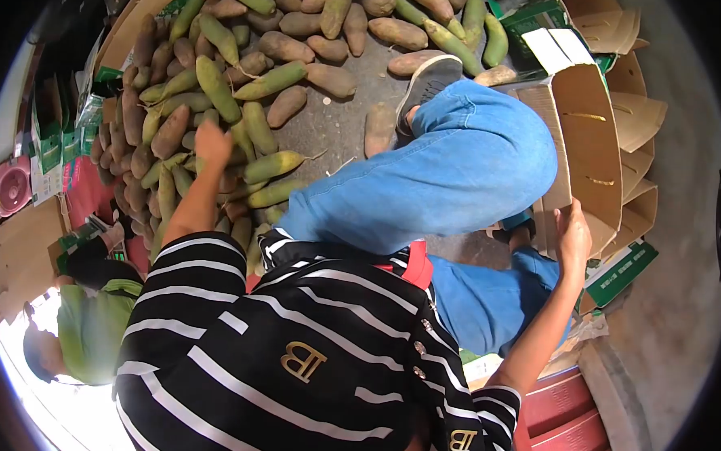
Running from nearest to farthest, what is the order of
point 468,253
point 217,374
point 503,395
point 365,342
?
point 217,374, point 365,342, point 503,395, point 468,253

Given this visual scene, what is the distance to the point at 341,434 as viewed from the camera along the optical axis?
0.121m

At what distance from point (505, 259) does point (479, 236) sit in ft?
0.434

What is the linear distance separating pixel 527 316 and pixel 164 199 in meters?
0.848

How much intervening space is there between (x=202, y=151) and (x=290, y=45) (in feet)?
1.104

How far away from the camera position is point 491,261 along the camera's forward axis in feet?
2.478

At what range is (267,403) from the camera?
119 mm

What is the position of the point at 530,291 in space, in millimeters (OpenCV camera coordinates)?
(314, 120, 369)

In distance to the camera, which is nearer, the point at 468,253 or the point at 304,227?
the point at 304,227

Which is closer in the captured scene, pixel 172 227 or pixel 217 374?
pixel 217 374

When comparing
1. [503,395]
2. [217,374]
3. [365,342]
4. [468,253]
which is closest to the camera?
[217,374]

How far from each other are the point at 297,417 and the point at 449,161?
0.784ft

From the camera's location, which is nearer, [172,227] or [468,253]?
[172,227]

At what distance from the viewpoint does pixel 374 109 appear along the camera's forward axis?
0.535 m

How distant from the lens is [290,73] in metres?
0.488

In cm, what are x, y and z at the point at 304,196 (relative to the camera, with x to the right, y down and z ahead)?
(-8.4, -4.4, 36.8)

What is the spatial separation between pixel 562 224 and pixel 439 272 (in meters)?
0.251

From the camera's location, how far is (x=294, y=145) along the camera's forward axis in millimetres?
651

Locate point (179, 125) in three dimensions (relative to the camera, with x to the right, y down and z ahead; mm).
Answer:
(-457, -254, 470)

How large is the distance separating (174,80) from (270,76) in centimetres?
26.3

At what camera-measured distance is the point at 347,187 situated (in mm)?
311

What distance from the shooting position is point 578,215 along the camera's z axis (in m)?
0.279

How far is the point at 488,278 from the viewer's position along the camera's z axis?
1.413 feet
